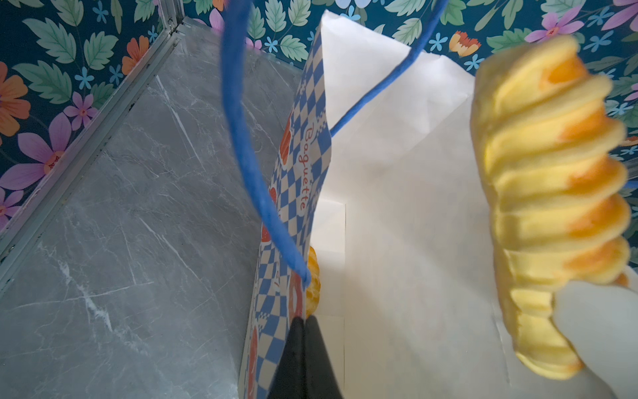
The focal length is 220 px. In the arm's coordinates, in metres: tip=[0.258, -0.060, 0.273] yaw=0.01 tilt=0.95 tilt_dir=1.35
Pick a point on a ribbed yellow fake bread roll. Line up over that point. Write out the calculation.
Ribbed yellow fake bread roll: at (313, 304)
Where the gripper would land: (250, 321)
Gap right in the image ≈ 0.092 m
Gap up in the image ≈ 0.021 m
Image right, in the arm's axes = (cos(yaw), sin(yaw)) = (cos(0.01), sin(0.01)) = (1.000, 0.010)
Image up, in the arm's axes = (-sin(yaw), cos(yaw)) = (-0.010, 1.000)
Move = gap right * image right + gap up * image up = 0.092 * (1.000, 0.010) + 0.021 * (-0.010, 1.000) = (0.092, 0.022) m
Goal = tip + move = (0.258, -0.060) + (0.092, 0.022) = (0.350, -0.038) m
Length of the move = sqrt(0.092^2 + 0.022^2) = 0.095 m
Lined up before the move (within 0.02 m)? 0.095 >= 0.02, so no
